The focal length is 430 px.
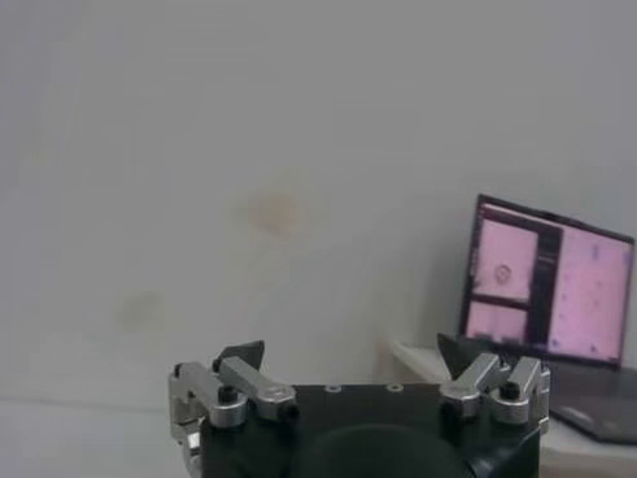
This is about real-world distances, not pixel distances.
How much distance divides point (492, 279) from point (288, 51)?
1.580ft

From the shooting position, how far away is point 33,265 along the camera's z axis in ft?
1.95

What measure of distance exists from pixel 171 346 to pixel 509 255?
54.5 cm

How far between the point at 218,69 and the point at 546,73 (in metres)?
0.60

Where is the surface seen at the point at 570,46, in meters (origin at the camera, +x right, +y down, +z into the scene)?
(0.480, -0.367, 0.797)

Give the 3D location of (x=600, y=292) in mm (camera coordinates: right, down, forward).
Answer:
(501, 96, 735)

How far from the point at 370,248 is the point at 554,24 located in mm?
554

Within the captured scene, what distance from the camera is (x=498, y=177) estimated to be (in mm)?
771

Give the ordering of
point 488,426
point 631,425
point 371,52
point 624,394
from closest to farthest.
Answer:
point 488,426 → point 631,425 → point 624,394 → point 371,52

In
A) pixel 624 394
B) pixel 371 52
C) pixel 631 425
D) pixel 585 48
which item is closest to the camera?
pixel 631 425

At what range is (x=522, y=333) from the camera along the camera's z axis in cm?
68.0

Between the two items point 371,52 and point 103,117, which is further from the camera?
point 371,52

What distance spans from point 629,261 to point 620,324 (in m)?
0.12

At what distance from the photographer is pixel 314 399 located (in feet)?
0.52

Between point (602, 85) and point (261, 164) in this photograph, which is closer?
point (261, 164)

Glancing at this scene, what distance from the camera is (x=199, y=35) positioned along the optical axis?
640mm

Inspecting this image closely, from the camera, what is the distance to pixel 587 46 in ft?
2.64

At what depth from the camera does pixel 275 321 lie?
0.68 m

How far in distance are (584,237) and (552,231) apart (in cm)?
7.5

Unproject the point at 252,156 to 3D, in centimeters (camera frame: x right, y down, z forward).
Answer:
(-10.1, -12.6, 66.4)

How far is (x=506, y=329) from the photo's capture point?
2.201 feet

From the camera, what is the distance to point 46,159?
1.962 feet

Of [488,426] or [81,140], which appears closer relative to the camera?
[488,426]
